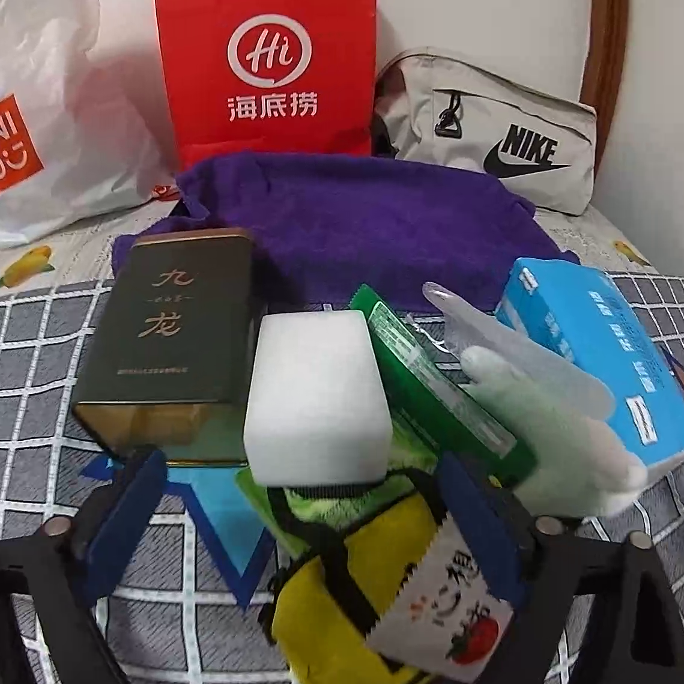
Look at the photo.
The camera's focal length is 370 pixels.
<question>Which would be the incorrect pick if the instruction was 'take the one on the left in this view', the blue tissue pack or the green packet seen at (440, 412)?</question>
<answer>the blue tissue pack</answer>
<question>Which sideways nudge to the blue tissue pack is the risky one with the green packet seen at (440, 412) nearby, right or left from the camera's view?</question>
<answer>left</answer>
